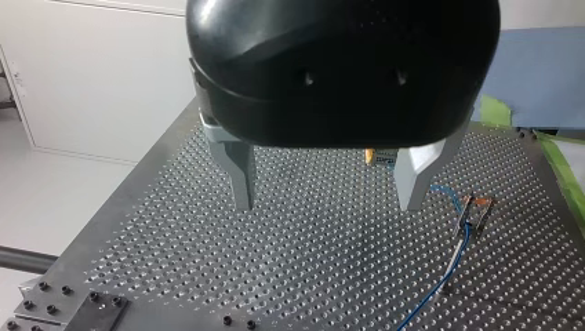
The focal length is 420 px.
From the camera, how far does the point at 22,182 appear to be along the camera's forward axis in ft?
5.847

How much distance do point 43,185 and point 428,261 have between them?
170.9cm

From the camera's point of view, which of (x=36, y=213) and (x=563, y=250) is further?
(x=36, y=213)

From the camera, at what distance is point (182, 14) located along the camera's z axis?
1.479 meters

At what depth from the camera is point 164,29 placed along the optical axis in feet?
4.973

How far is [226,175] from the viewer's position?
0.768m

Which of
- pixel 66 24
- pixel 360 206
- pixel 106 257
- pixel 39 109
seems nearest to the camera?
pixel 106 257

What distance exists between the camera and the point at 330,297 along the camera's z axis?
22.25 inches

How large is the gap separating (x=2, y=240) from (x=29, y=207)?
0.181m

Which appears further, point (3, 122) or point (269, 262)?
point (3, 122)

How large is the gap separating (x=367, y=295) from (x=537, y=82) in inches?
35.27

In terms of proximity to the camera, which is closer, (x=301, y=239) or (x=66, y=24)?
(x=301, y=239)

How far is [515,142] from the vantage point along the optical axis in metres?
0.961

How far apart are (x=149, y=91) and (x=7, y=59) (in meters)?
0.587

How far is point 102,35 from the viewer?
5.119 feet

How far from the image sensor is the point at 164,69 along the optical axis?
161.4 cm

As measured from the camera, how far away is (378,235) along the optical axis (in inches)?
26.49

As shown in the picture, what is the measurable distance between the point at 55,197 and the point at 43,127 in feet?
1.201

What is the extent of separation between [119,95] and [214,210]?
1.247m

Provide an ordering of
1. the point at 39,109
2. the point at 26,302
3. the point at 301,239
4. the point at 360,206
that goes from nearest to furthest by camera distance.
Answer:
the point at 26,302 → the point at 301,239 → the point at 360,206 → the point at 39,109

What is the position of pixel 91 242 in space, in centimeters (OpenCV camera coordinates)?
(-29.8, 9.2, 61.1)

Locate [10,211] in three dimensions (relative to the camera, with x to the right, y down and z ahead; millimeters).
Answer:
(-1120, 130, 1639)

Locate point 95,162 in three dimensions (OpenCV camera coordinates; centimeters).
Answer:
(-92.7, -7.6, 193.9)
